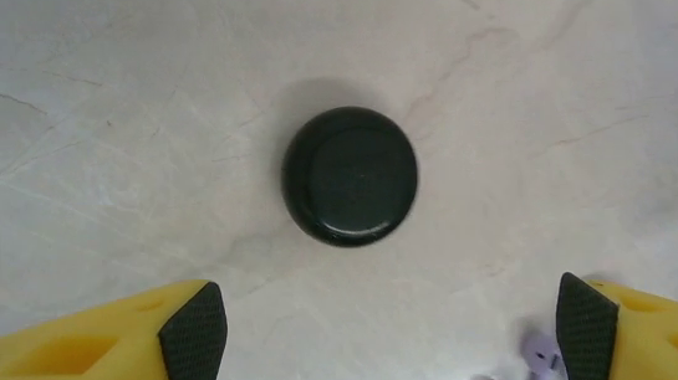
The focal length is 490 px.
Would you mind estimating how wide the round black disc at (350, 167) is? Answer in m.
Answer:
In reality, the round black disc at (350, 167) is 0.047 m wide.
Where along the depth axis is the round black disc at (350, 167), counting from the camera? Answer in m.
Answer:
In this image, the depth of the round black disc at (350, 167) is roughly 0.166 m.
